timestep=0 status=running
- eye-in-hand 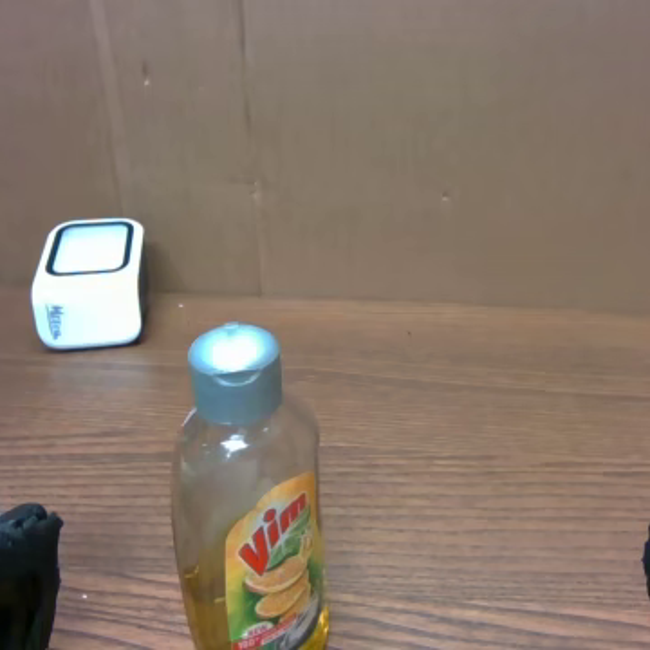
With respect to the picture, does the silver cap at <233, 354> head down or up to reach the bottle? down
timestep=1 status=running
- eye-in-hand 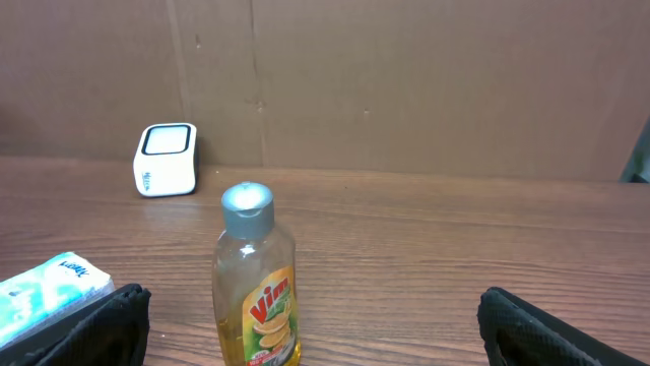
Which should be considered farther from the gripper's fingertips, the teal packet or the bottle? the teal packet
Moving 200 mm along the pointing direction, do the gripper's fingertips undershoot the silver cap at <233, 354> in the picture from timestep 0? no
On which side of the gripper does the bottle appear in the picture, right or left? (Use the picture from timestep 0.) left
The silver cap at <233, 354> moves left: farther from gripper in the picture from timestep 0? yes
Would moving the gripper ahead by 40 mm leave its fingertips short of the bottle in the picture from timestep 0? yes
